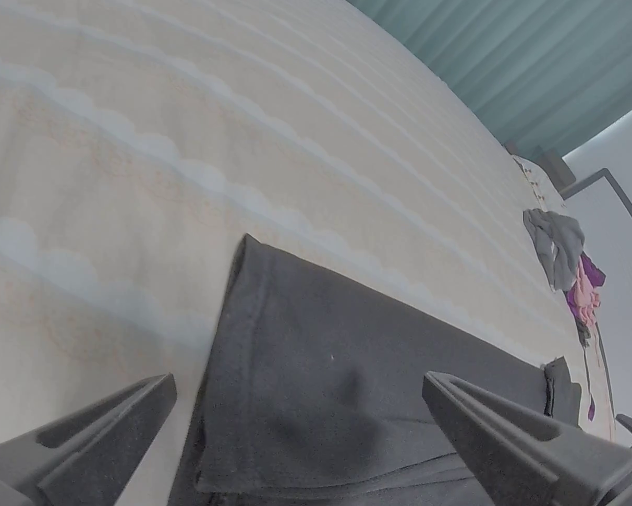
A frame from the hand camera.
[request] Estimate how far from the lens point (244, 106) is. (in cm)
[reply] 18 cm
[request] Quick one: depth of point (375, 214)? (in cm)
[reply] 21 cm
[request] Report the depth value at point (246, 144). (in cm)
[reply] 16 cm
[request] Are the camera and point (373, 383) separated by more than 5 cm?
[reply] Yes
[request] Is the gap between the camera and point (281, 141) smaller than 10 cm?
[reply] No
